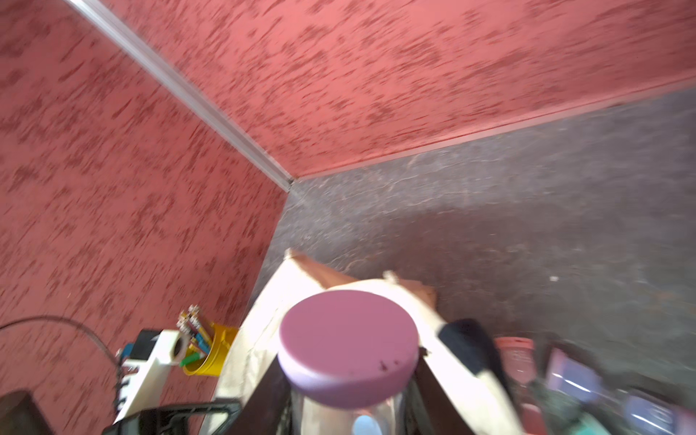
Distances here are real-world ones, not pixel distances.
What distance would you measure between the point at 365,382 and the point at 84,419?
2.329 feet

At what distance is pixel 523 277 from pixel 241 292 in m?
0.694

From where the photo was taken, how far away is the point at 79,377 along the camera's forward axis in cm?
45.8

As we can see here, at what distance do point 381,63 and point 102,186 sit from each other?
0.615 m

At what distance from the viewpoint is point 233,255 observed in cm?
72.1

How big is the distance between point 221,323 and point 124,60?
0.641 m

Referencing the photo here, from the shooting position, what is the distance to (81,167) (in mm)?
483

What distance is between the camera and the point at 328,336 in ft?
0.238

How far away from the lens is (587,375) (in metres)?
0.264

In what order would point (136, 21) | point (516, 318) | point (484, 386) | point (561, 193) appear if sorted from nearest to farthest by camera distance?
point (484, 386), point (516, 318), point (561, 193), point (136, 21)

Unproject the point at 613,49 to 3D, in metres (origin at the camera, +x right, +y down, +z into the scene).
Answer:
(0.413, -0.234, 0.372)

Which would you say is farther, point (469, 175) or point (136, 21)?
point (136, 21)

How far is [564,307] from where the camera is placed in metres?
0.321

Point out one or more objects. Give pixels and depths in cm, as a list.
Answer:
- lilac-capped hourglass (348, 346): 7.0 cm

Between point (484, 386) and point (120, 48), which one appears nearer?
point (484, 386)

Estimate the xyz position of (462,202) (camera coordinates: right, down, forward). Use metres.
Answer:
(0.229, -0.021, 0.473)

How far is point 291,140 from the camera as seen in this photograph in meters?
0.732

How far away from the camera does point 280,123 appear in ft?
2.230
